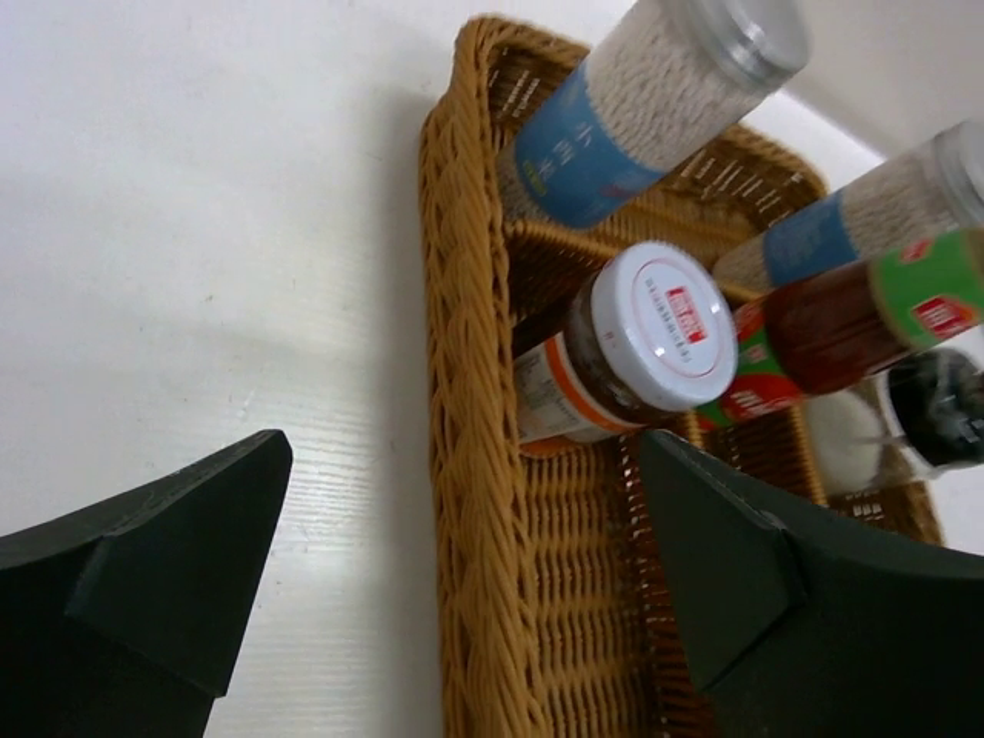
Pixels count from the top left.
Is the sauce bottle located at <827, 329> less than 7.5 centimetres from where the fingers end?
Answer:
no
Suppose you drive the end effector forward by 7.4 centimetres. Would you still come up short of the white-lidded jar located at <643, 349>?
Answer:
no
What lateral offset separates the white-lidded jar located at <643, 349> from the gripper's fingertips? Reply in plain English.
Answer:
Best guess: 5.8 centimetres to the right.
